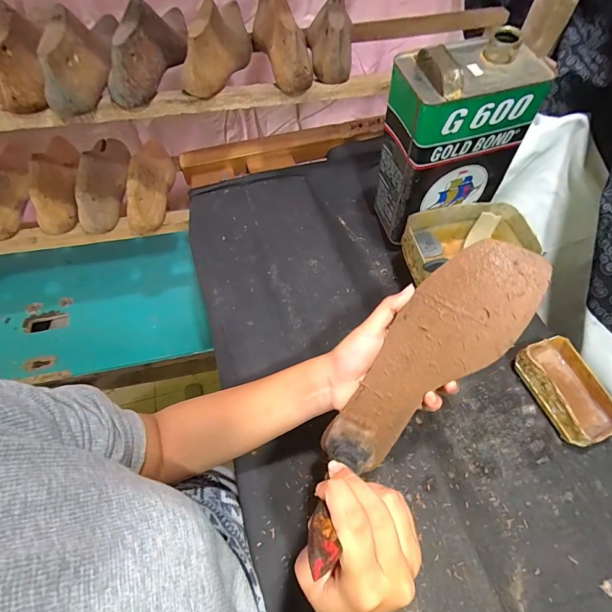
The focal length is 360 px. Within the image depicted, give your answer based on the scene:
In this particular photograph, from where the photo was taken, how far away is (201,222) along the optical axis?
628 millimetres

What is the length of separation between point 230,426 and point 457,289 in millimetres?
248

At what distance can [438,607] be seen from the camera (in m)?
0.343

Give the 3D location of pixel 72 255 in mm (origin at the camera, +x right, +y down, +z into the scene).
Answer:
(-572, -124, 929)

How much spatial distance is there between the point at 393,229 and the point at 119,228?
18.23 inches

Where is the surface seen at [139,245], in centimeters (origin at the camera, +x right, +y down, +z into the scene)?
(-41.8, -15.3, 94.5)

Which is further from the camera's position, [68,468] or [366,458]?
[366,458]

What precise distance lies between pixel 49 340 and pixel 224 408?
0.649 meters

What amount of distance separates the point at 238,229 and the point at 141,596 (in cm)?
50.2

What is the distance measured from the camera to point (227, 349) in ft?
1.629

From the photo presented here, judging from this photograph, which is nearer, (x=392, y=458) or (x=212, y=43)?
(x=392, y=458)

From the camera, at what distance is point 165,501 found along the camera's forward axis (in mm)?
252

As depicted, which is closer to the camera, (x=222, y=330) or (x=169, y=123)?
(x=222, y=330)

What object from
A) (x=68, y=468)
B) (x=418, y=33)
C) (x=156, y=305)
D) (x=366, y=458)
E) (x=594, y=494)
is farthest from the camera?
(x=156, y=305)

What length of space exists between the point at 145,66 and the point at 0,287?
71.4 centimetres

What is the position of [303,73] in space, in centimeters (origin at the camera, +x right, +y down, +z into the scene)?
(-0.2, -30.3, 48.4)

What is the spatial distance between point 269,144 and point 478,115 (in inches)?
16.20

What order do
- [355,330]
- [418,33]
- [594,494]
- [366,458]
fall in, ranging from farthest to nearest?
[418,33] → [594,494] → [355,330] → [366,458]

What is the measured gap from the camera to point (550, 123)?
580 millimetres

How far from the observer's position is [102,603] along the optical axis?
18.9cm

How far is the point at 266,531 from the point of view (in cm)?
38.2

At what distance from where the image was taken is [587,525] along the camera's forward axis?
37.7cm

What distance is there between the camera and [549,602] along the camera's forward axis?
1.174 ft
